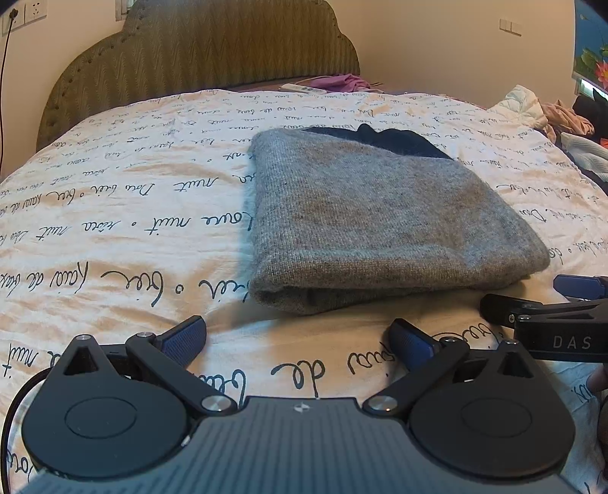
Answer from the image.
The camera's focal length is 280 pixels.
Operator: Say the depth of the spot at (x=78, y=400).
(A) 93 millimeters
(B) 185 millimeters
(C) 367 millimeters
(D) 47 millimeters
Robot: (D) 47 millimeters
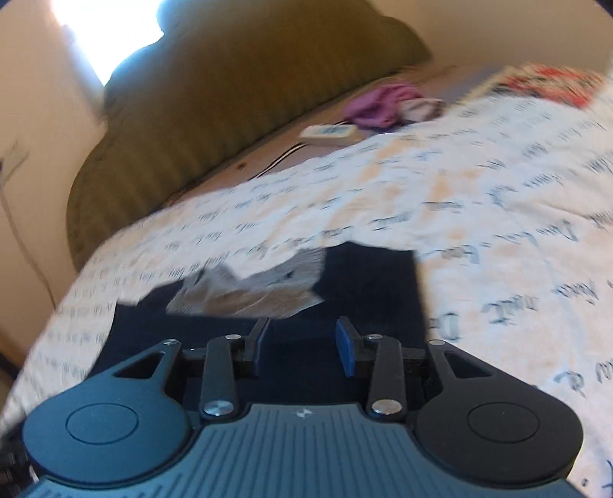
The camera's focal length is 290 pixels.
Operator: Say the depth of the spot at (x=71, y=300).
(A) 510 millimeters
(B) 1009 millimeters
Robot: (A) 510 millimeters
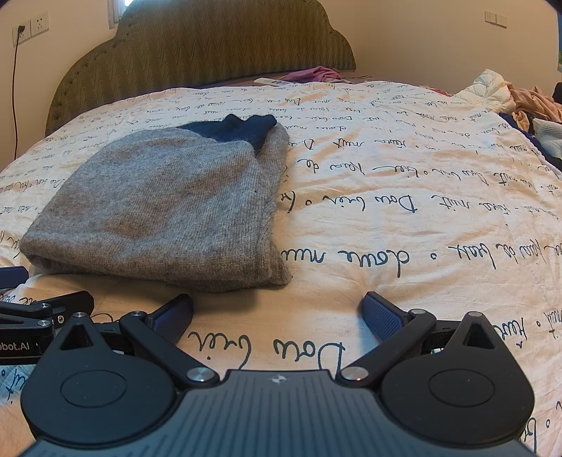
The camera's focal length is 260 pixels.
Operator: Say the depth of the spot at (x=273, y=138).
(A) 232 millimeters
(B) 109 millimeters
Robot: (A) 232 millimeters
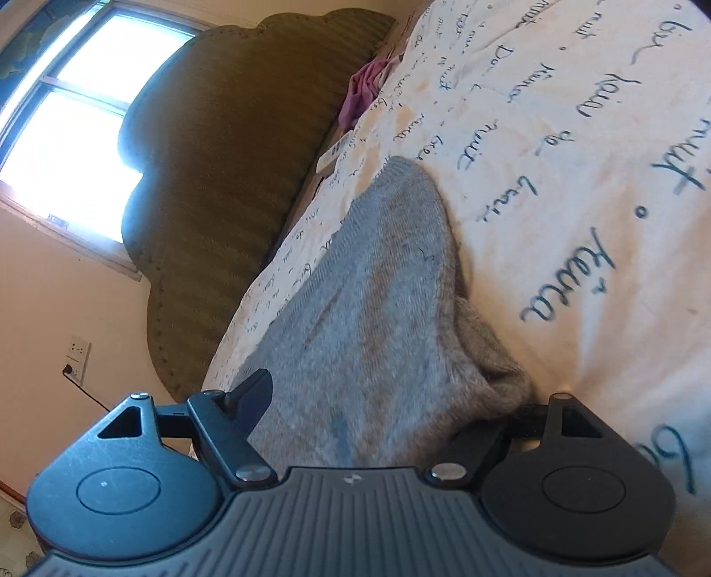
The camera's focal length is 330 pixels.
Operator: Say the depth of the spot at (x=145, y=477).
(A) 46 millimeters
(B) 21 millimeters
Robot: (A) 46 millimeters
